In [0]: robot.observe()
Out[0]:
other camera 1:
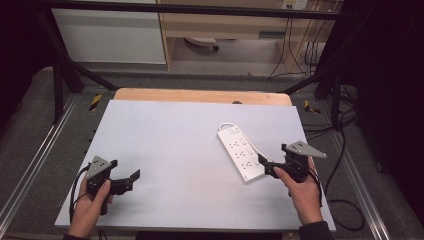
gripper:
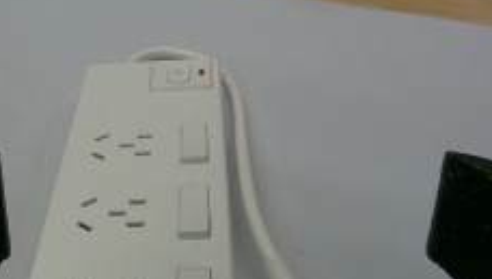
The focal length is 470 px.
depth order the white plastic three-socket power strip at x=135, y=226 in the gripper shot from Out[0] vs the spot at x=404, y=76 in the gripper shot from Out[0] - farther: the spot at x=404, y=76 in the gripper shot from Out[0]
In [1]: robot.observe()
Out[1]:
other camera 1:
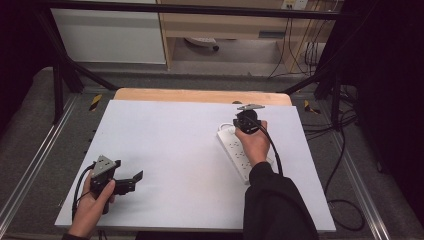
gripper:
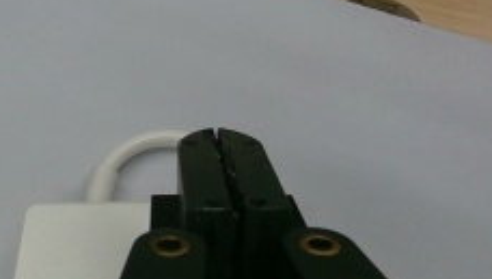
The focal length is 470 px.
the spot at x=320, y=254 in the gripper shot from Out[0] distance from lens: 22.9 centimetres
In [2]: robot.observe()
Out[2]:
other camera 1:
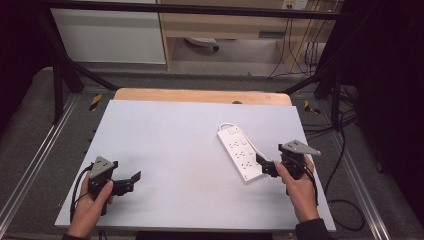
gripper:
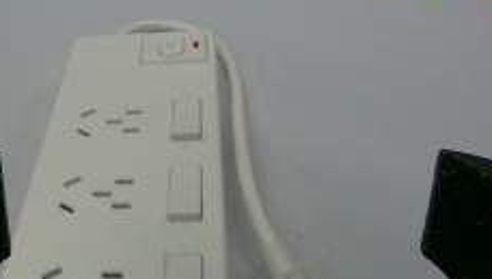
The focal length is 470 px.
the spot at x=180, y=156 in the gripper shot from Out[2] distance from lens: 21.0 centimetres
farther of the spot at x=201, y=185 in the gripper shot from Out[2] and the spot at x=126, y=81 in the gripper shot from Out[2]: the spot at x=126, y=81 in the gripper shot from Out[2]
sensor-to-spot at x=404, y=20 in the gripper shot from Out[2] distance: 33.3 centimetres
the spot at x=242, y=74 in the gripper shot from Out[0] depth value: 32.8 centimetres
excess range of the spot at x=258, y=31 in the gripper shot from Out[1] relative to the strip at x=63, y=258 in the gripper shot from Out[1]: 9.7 centimetres
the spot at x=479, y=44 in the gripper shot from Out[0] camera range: 35.6 centimetres
